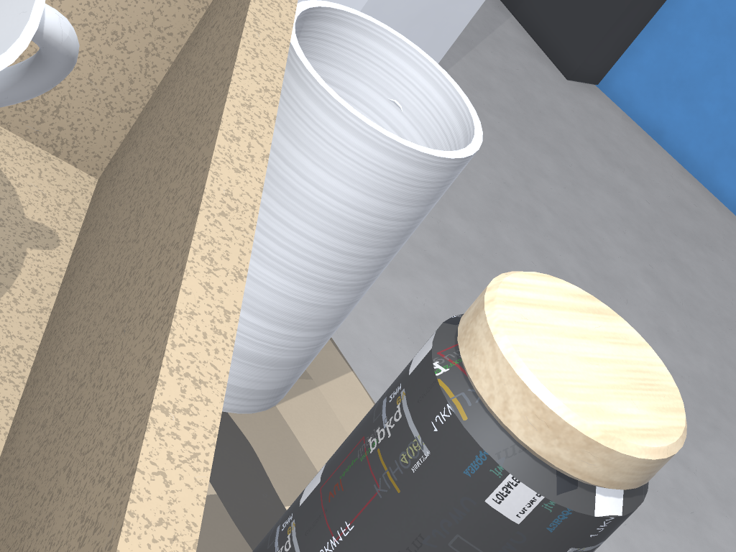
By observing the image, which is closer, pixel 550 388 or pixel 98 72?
pixel 550 388

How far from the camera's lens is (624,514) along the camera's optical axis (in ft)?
1.252

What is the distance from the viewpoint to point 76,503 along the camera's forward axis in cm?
30.9

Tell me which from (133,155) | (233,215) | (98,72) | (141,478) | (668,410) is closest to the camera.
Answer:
(141,478)

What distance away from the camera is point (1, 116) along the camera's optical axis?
542mm

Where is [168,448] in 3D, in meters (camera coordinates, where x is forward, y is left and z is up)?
(0.286, 0.035, -0.030)

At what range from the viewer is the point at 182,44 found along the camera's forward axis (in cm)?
52.5

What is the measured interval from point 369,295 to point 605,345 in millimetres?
1583

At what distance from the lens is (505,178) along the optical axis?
8.021 ft

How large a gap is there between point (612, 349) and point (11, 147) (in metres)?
0.237

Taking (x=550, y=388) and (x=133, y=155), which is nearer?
(x=550, y=388)

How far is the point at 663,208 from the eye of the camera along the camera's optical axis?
8.913 ft

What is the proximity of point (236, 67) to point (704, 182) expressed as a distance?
2.573 metres

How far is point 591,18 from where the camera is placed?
2857mm

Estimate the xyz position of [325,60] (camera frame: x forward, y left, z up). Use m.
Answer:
(0.505, 0.013, 0.067)

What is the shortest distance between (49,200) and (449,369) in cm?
19.9

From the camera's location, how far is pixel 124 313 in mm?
368

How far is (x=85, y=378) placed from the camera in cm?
37.2

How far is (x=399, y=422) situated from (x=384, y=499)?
0.019 metres

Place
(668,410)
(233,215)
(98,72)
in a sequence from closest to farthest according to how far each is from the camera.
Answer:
(233,215)
(668,410)
(98,72)

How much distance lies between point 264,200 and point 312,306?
0.039 metres

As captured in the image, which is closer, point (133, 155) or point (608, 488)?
point (608, 488)

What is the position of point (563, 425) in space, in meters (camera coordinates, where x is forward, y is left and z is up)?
(0.361, -0.043, -0.033)
